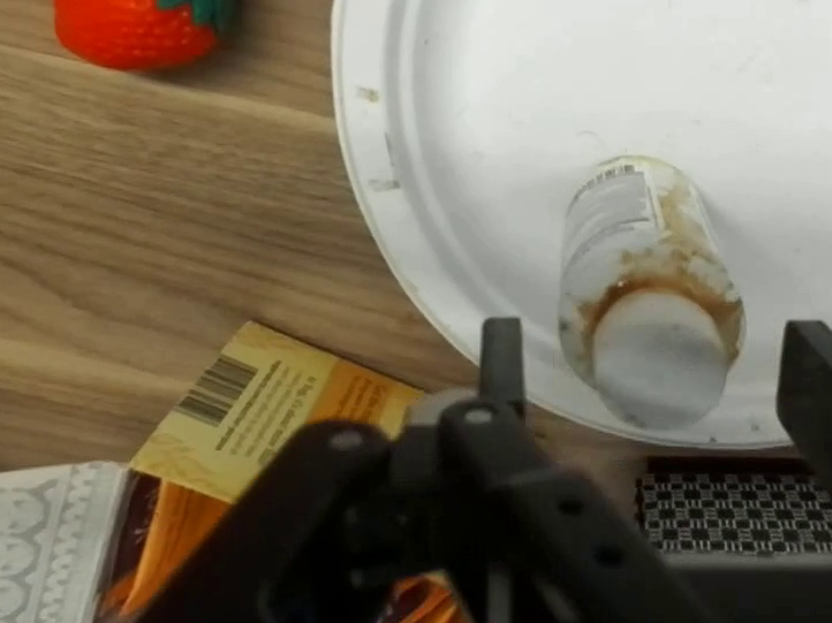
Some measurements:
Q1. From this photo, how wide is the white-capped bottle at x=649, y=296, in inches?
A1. approx. 1.5in

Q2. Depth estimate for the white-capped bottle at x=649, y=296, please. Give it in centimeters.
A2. approx. 17.5cm

